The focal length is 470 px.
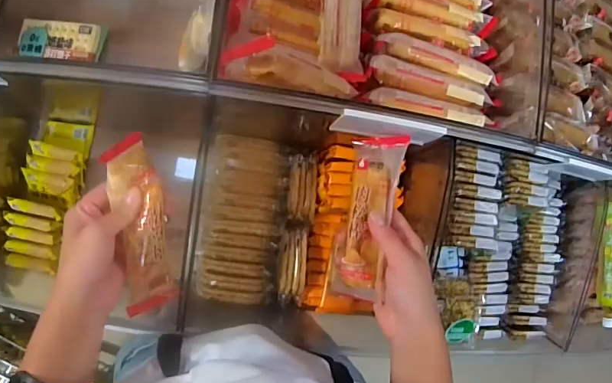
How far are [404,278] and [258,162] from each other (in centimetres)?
36.9

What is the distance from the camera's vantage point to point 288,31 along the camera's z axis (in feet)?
1.593

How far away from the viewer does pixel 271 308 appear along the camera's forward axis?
67.1 cm

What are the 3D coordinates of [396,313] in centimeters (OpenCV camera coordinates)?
(7.8, 10.1, 38.3)

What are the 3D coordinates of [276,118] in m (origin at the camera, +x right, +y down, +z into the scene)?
(-0.043, -0.111, 0.711)

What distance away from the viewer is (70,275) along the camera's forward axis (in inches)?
12.75

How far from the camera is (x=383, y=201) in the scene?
16.20 inches

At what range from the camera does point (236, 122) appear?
0.693m

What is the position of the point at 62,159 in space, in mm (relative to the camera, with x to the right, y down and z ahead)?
(-362, -49, 639)

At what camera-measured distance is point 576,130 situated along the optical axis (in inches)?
18.20

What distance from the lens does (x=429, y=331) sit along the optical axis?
1.213 feet

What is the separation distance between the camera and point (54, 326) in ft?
1.030

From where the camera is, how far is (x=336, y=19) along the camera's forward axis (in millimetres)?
439
